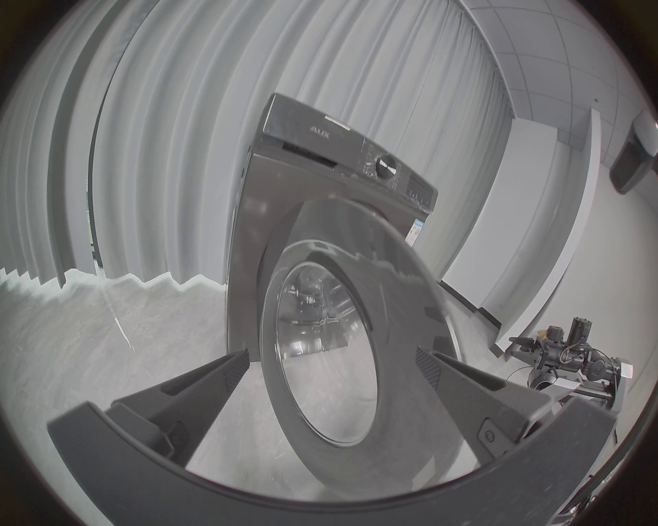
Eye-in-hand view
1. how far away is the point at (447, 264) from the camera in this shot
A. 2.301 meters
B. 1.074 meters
A
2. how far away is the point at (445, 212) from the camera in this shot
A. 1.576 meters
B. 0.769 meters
A
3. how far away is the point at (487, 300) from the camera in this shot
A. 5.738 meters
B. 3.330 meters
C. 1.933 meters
C
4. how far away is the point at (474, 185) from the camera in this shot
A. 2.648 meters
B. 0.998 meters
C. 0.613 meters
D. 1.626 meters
D
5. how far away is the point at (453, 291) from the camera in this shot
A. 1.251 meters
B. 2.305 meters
B
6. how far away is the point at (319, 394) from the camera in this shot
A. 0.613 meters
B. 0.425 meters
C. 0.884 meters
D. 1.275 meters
A
